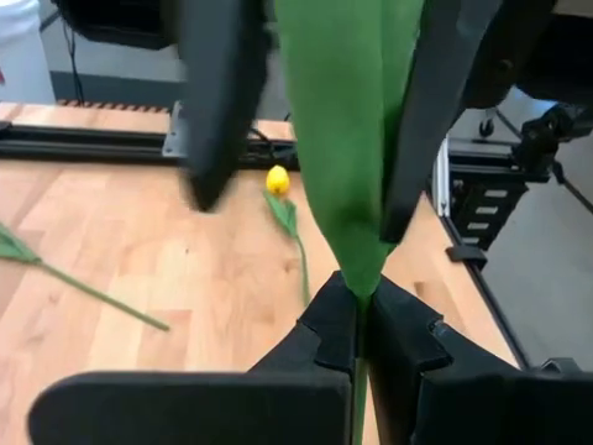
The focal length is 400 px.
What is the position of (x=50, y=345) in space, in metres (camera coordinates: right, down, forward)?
(-0.249, 0.125, 0.417)

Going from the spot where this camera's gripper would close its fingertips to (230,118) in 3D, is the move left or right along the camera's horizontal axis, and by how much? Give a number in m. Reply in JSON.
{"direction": "left", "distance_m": 0.029}

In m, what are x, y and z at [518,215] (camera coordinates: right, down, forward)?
(1.280, -0.039, 2.228)

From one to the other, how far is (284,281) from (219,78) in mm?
451

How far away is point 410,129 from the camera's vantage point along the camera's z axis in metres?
0.072

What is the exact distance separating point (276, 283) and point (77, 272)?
23.7cm

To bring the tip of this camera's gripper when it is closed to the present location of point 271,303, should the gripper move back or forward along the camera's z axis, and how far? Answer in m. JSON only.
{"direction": "forward", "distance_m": 0.378}

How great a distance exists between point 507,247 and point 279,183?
5.820 ft

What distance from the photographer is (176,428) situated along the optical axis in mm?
37

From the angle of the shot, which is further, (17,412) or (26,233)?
(26,233)

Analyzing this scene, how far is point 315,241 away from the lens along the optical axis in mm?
578

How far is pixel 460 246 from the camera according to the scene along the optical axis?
0.596 m

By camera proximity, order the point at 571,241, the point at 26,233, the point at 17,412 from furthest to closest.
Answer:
the point at 571,241, the point at 26,233, the point at 17,412

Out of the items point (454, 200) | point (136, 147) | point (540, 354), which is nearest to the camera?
point (136, 147)

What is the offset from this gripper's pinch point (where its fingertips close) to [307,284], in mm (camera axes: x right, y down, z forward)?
(-3, 60, 405)

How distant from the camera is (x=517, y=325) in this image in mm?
1619

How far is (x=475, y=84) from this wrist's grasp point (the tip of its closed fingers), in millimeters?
70

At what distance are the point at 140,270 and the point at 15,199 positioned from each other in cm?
22.7

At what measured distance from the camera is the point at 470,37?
77 mm

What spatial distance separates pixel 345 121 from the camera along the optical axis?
0.238 feet

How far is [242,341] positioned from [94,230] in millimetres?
262

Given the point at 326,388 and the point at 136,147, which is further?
the point at 136,147

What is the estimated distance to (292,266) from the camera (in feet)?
1.760

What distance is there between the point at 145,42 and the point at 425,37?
0.344ft

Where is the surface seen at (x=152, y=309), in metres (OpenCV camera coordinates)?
(-0.162, 0.099, 0.463)

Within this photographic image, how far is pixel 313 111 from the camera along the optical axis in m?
0.073
